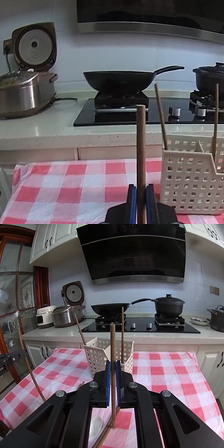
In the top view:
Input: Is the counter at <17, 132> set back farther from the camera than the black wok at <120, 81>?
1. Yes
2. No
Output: 2
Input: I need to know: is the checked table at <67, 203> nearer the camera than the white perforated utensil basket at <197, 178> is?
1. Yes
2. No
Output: 2
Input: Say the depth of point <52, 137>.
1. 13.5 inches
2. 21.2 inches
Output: 2
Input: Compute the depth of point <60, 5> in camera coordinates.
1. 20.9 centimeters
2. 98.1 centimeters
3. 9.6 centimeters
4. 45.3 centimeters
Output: 2
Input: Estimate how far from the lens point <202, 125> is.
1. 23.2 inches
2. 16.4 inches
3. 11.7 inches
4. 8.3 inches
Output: 1
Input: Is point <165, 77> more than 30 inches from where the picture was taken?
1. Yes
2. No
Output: 1
